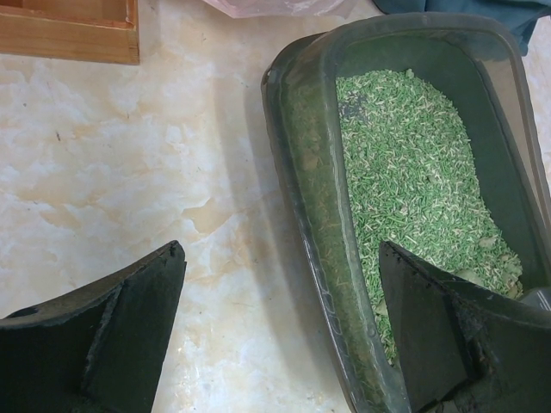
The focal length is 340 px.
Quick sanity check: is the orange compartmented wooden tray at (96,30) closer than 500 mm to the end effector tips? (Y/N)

Y

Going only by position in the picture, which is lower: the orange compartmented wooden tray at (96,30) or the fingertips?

the fingertips

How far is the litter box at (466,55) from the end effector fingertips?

324 mm

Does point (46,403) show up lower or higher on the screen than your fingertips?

lower

